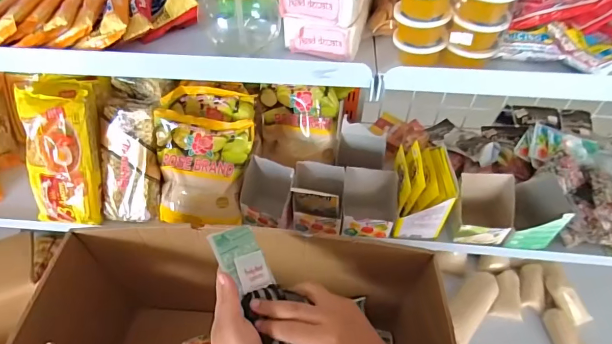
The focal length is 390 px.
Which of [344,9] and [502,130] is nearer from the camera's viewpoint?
[344,9]

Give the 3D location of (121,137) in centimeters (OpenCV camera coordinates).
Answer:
(-31.8, -6.0, 66.1)

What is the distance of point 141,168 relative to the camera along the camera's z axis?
66.4 cm

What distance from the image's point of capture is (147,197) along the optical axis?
0.684m

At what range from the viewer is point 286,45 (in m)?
0.447

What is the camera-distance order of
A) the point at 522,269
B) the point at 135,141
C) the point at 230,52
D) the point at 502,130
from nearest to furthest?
1. the point at 230,52
2. the point at 135,141
3. the point at 502,130
4. the point at 522,269

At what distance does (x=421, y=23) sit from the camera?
39.5 centimetres

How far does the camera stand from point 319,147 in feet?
2.373

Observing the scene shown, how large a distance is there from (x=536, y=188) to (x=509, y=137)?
12.9cm

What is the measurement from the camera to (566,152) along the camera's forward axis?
71.5cm

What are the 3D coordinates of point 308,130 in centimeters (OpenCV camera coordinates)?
(0.4, -7.8, 72.3)

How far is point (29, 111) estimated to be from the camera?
0.616 m

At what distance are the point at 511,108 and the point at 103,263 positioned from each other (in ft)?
2.731

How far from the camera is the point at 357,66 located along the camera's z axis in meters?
0.424

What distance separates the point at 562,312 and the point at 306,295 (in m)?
0.910

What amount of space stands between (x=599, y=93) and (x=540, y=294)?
0.726m

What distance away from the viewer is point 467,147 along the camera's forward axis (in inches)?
29.12

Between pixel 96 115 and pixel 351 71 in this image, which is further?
pixel 96 115

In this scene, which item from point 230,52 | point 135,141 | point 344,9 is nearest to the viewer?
point 344,9

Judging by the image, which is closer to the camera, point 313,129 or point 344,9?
point 344,9

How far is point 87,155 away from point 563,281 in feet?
3.702

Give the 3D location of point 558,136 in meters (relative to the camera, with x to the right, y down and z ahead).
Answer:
(0.470, -0.067, 0.741)

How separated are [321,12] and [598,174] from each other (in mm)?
607
